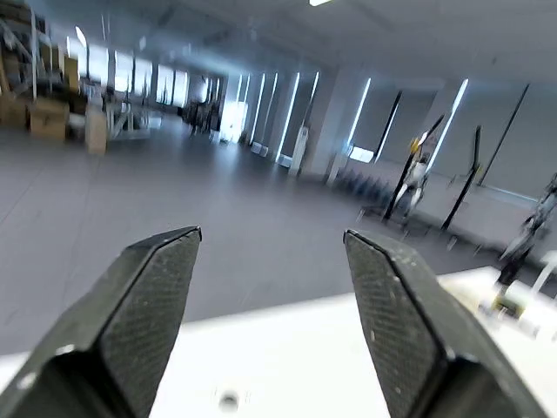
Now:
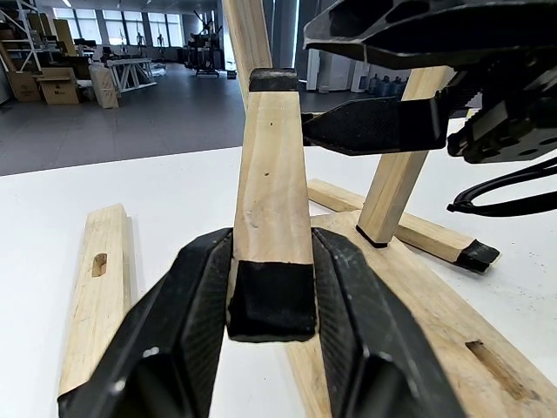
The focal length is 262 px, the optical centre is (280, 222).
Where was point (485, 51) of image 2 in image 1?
out of view
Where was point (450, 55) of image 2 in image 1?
moved
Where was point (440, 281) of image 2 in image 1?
out of view
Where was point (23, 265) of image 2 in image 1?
out of view
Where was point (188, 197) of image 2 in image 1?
out of view
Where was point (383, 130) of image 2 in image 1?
out of view
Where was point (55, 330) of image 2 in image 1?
out of view
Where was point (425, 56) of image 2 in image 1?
moved
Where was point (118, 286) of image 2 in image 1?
out of view
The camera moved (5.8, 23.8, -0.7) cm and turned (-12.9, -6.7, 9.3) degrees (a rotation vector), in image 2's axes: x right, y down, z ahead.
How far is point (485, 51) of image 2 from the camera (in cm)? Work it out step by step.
In image 1: out of view, so can't triangulate
Depth ≈ 8.5 cm
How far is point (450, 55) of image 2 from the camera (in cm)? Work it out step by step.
In image 1: it moved, so can't triangulate
Depth ≈ 8.8 cm
